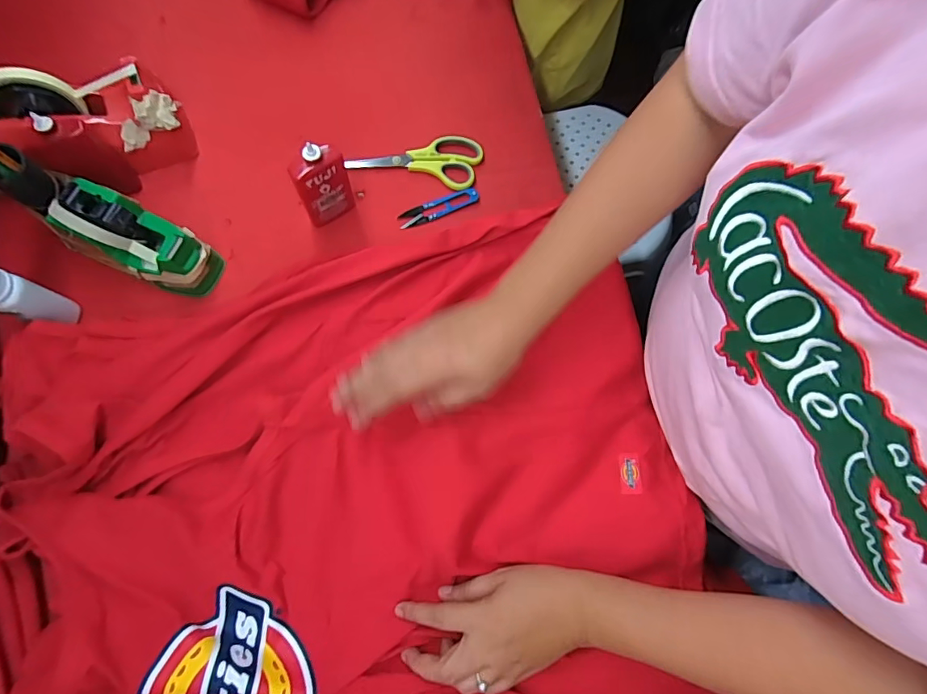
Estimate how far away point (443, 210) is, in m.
0.572
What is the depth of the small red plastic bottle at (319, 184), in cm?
51.4
